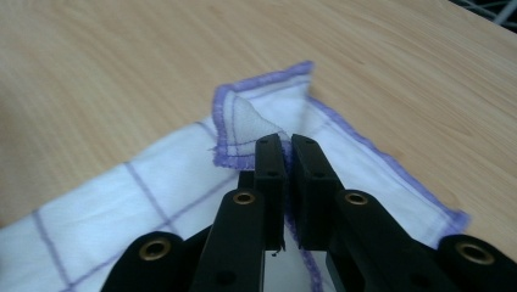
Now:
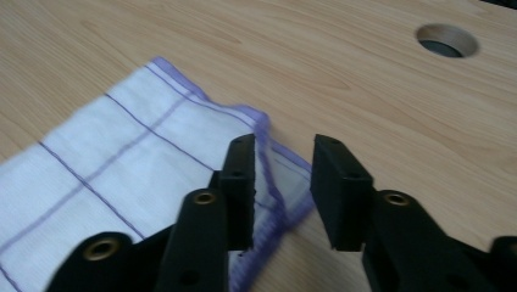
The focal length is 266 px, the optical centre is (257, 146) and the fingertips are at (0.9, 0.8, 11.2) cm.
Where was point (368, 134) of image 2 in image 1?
[493, 185]
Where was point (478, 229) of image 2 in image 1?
out of view
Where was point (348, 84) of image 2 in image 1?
[469, 130]
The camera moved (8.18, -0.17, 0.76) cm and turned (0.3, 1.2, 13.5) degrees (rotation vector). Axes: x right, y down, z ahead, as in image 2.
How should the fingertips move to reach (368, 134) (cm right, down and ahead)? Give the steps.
Same point in image 1: (493, 185)
Lens distortion: small
Corrected for the turn = (493, 185) rotated by (-0.3, -1.2, -13.5) degrees = (486, 131)
Shift in x = 486 - 368 = 118 px
Pixels from centre = 486 - 257 = 229 px
Depth = (focal length * move right - pixels from centre * move ahead) / shift = (266 * 8.18 - 229 * 0.76) / 118 = (2175.88 - 174.04) / 118 = 2001.84 / 118 = 17.0 cm
Right of the camera = (x - centre x) * depth / focal length = (368 - 257) * 17.0 / 266 = 7.1 cm
Down from the camera = (y - centre y) * depth / focal length = (134 - 146) * 17.0 / 266 = -0.8 cm
Offset = (right, down, depth) - fingertips = (7.1, -0.8, 17.0) - (0.9, 0.8, 11.2) = (6.2, -1.6, 5.8) cm
Between the fingers? no
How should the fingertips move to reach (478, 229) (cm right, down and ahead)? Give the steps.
Same point in image 1: out of view, so can't triangulate
Depth: about 13.2 cm
Right of the camera: about 11.1 cm
Down from the camera: about 4.2 cm
Offset = (right, down, depth) - fingertips = (11.1, 4.2, 13.2) - (0.9, 0.8, 11.2) = (10.2, 3.4, 2.0) cm
Between the fingers? no
